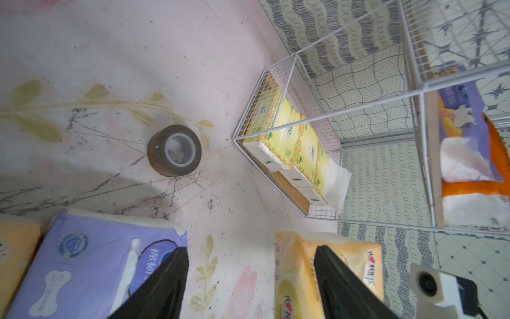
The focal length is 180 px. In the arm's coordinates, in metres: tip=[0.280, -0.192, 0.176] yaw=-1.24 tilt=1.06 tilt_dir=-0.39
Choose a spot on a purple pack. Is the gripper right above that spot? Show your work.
Purple pack: at (100, 253)
Going straight down, the gripper lands at: (165, 235)
Offset right in the image ~ -0.044 m
Offset up in the image ~ -0.006 m
Image right, in the arm's axes = (cos(yaw), sin(yaw)) = (cos(-1.24), sin(-1.24)) = (0.325, -0.946)
Image up, in the arm's axes = (-sin(yaw), cos(yaw)) = (0.946, 0.325)
Move = offset right * image right + offset up * image up = -0.044 * (0.325, -0.946) + (-0.006) * (0.946, 0.325) = (-0.020, 0.040) m
New position = tip + move = (0.280, -0.192) + (-0.020, 0.040) = (0.260, -0.152) m
Distance to move = sqrt((-0.020)**2 + 0.040**2) = 0.045 m
Lined up (within 0.02 m)? 0.045 >= 0.02, so no
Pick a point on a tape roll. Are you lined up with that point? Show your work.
Tape roll: at (174, 147)
Going straight down, the gripper lands at: (165, 235)
Offset right in the image ~ 0.013 m
Offset up in the image ~ 0.085 m
Image right, in the arm's axes = (cos(yaw), sin(yaw)) = (cos(-1.24), sin(-1.24)) = (0.325, -0.946)
Image up, in the arm's axes = (-sin(yaw), cos(yaw)) = (0.946, 0.325)
Move = offset right * image right + offset up * image up = 0.013 * (0.325, -0.946) + 0.085 * (0.946, 0.325) = (0.085, 0.015) m
New position = tip + move = (0.280, -0.192) + (0.085, 0.015) = (0.365, -0.177) m
Distance to move = sqrt(0.085**2 + 0.015**2) = 0.086 m
Lined up (within 0.02 m)? 0.086 >= 0.02, so no
